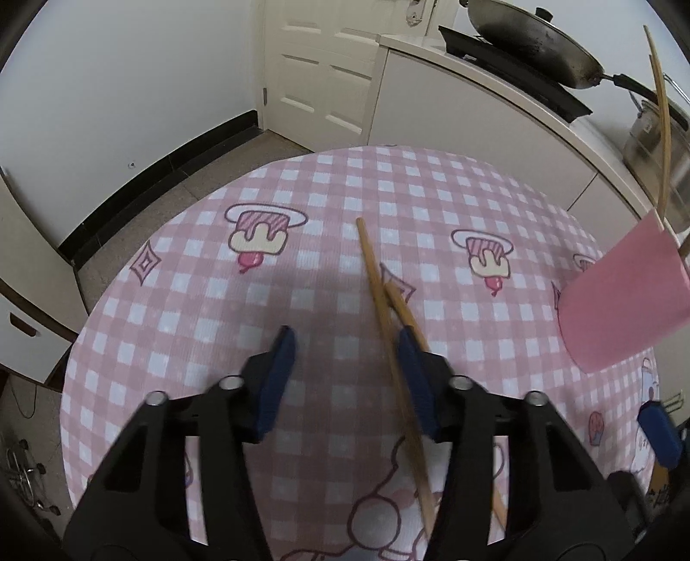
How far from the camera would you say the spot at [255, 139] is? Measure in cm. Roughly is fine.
Approx. 136 cm.

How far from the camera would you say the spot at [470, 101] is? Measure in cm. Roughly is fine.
Approx. 31 cm.

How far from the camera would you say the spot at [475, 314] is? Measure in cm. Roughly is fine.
Approx. 14 cm.

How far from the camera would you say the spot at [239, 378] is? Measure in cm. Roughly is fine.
Approx. 8 cm.

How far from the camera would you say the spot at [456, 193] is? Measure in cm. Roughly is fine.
Approx. 20 cm.

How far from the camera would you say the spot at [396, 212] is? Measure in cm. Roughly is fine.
Approx. 18 cm.

